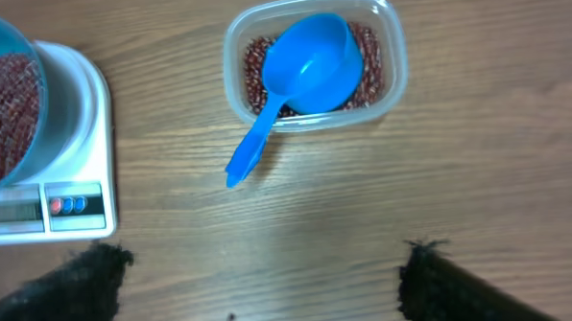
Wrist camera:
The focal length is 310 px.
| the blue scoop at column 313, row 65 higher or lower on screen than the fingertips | Higher. |
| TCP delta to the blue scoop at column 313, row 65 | Right by 1.8 in, up by 0.6 in and forward by 9.8 in. |
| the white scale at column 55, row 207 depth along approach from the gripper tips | 8.4 in. |
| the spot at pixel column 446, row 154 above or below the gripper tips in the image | Above. |
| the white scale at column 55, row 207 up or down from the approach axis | Down. |
